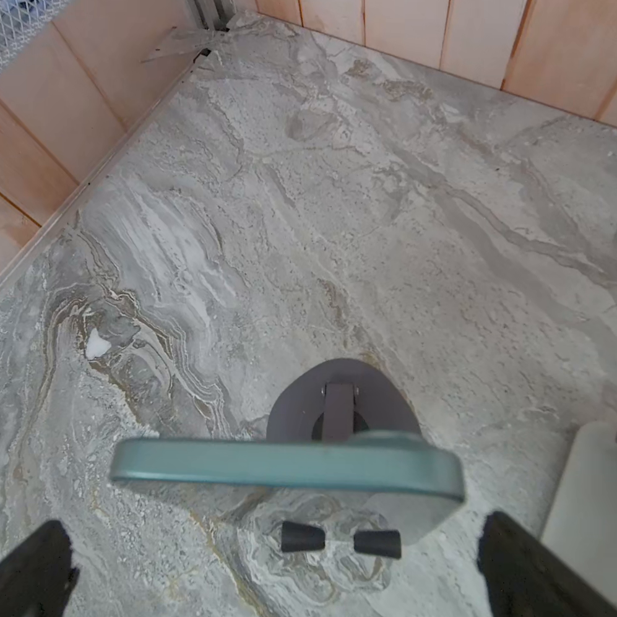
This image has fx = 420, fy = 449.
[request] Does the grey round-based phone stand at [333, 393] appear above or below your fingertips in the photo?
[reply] In the photo, the grey round-based phone stand at [333, 393] is above the fingertips.
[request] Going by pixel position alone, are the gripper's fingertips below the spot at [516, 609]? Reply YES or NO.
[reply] NO.
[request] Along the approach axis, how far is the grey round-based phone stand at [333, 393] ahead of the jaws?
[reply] 4.8 in from the fingertips.
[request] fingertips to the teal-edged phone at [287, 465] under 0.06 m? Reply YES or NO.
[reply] YES
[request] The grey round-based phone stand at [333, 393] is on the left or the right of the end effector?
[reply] Looks like right.
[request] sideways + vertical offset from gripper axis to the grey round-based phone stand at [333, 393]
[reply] The gripper should go 1.4 in to the right and 2.2 in down.
